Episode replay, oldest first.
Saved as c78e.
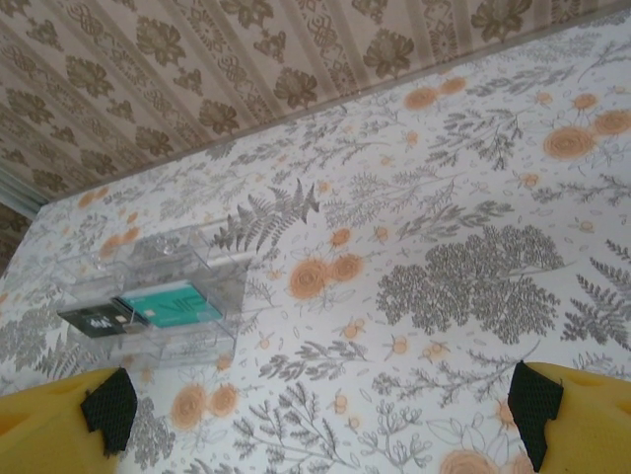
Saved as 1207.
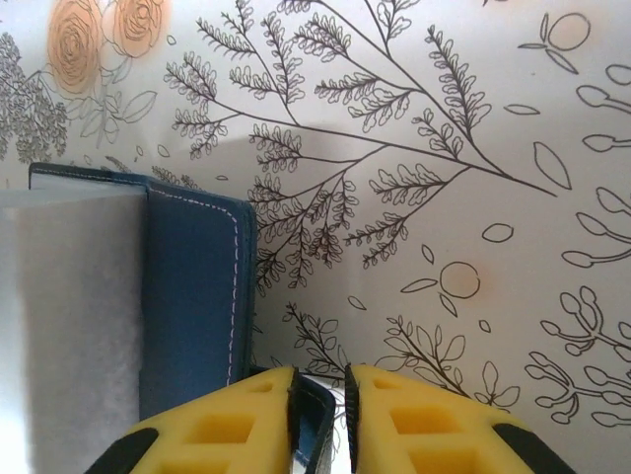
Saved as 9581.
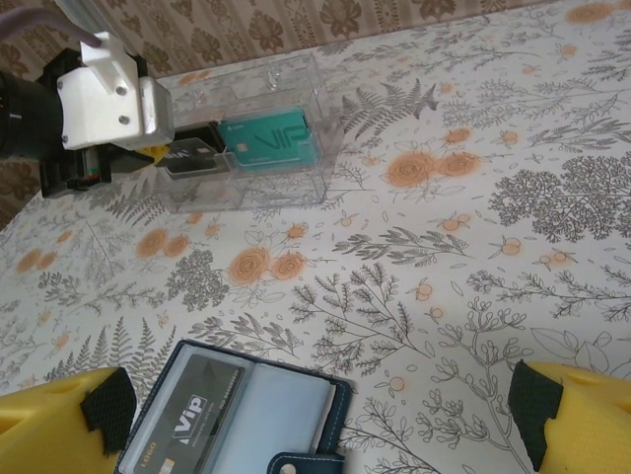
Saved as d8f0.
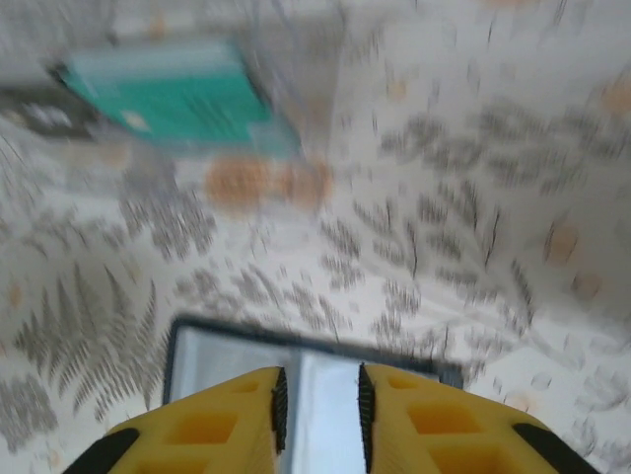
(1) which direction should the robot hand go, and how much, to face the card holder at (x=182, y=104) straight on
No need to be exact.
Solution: 0.06 meters to the left / 0.05 meters up.
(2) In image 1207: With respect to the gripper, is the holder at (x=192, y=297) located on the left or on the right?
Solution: Left.
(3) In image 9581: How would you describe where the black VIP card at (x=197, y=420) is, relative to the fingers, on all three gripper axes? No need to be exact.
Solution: 0.08 meters to the left / 0.16 meters down / 0.12 meters forward.
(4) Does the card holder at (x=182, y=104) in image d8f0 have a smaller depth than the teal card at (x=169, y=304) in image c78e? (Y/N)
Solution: Y.
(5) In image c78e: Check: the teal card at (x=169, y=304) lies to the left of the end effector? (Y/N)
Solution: Y.
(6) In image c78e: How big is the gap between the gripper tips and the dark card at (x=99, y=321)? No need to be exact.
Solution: 0.41 meters.
